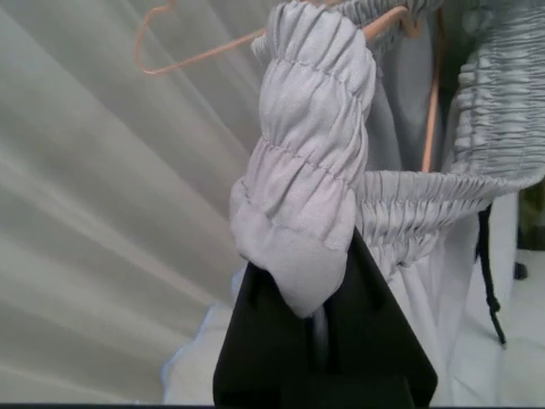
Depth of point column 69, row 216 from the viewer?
The camera is separated from point column 69, row 216 by 36.9 inches.
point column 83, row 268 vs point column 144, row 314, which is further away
Of the pair point column 83, row 268 and point column 144, row 314, the one farther out is point column 144, row 314.
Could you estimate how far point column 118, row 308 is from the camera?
In this image, the depth of point column 118, row 308 is roughly 44.5 inches.
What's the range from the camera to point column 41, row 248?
Point column 41, row 248 is at a depth of 36.1 inches.
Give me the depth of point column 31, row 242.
From the viewpoint of this photo, point column 31, row 242 is 35.3 inches away.
